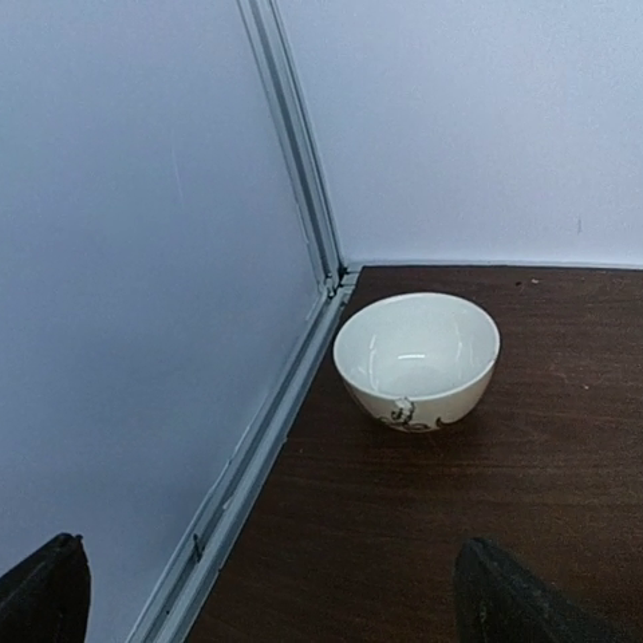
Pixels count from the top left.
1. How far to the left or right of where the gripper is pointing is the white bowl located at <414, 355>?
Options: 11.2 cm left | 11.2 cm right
11.2 cm right
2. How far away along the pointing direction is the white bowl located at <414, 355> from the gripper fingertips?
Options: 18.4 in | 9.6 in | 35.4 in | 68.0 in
9.6 in
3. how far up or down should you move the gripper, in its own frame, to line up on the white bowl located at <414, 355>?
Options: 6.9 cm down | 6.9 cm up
6.9 cm down
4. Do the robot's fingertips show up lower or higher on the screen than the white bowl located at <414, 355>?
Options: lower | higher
lower
